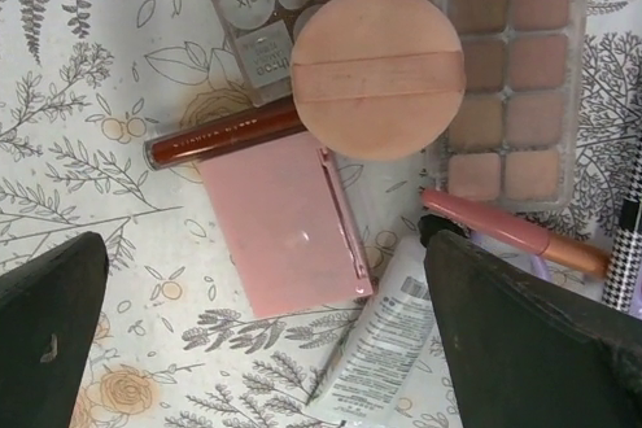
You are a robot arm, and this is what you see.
Input: Is the gap between the fingertips and the round peach puff smaller than 20 cm? True or false?
Output: true
Input: How much reach is still needed along the approach axis to get level with the pink square compact?
Output: Counting only the direction the gripper points, the pink square compact is ahead of the jaw tips by 4.6 cm.
Input: gripper to the pale tube at column 381, row 344: go left or go right?
Output: To grasp the pale tube at column 381, row 344, the jaws have to slide right.
Input: Check the distance from my fingertips to the dark red gloss tube at column 226, row 132.
Output: The distance from the fingertips to the dark red gloss tube at column 226, row 132 is 7.6 cm.
Input: Distance from the jaw tips to the pale tube at column 381, row 344 along the approach axis?
Output: Measured along the approach axis, the fingertips are short of the pale tube at column 381, row 344 by 1.3 cm.
Input: How far do I need to slide sideways to line up with the pink square compact?
Output: The horizontal offset in the image from the tool tip to the pink square compact is 0.7 cm right.
